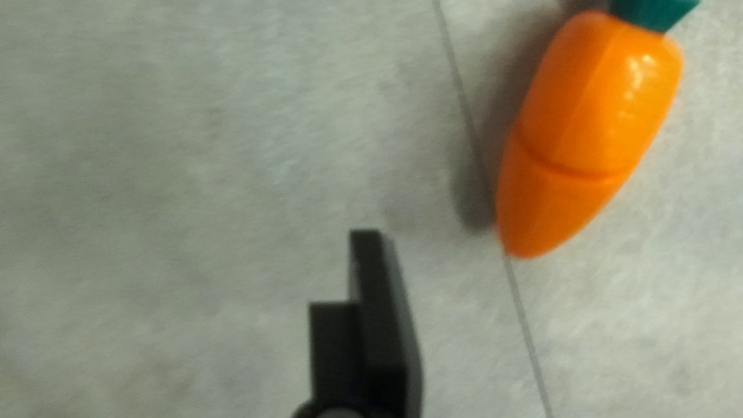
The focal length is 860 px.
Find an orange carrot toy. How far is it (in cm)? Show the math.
Location: (608, 79)
Endpoints: (531, 85), (648, 144)
Span in the image = √((648 - 531)² + (144 - 85)²) = 131 px
True span ≈ 3.2 cm
Distance from the camera = focal length × true span / span in the image = 860 × 3.2 / 131 = 21.0 cm
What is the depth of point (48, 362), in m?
0.296
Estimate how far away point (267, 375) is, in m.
0.294
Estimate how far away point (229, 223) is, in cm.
26.6
